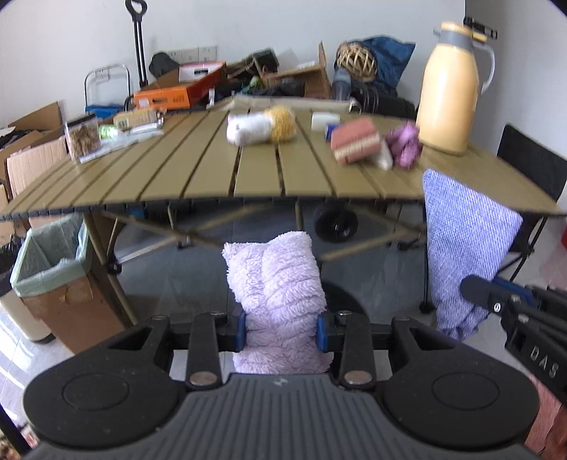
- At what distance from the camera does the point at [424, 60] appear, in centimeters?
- Approx. 105.8 centimeters.
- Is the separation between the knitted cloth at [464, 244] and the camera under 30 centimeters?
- Yep.
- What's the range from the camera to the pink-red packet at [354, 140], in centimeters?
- Approx. 34.2 centimeters.
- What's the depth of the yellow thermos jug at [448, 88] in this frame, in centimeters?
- Approx. 41.4 centimeters.
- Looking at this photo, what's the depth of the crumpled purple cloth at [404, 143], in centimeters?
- Approx. 35.0 centimeters.
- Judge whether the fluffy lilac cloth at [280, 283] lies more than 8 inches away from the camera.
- Nope.
